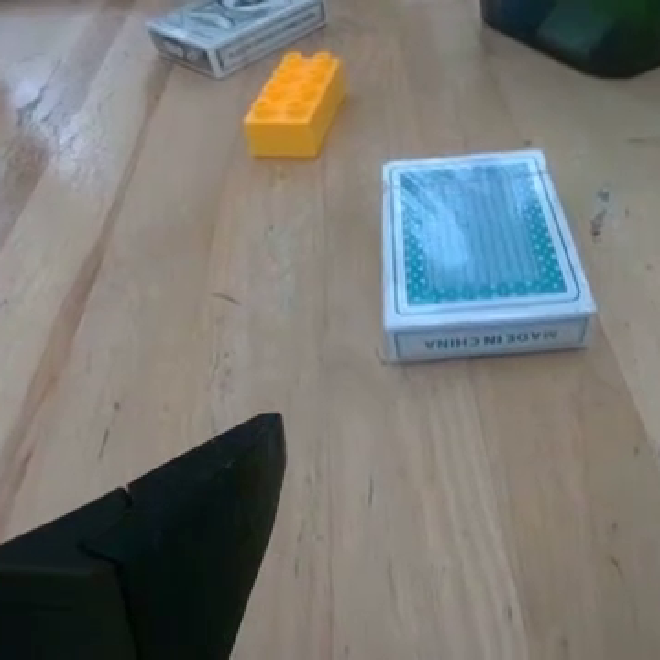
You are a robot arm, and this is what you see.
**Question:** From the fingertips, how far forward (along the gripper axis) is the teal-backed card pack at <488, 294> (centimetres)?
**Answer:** 8.8 cm forward.

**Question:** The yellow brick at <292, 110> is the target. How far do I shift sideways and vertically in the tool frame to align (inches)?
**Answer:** Shift 2.6 in left and 2.2 in up.

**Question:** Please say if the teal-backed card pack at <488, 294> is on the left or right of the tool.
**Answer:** Right, judging by the image.

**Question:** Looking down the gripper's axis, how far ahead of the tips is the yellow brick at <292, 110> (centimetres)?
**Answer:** Looks like 19.2 cm.

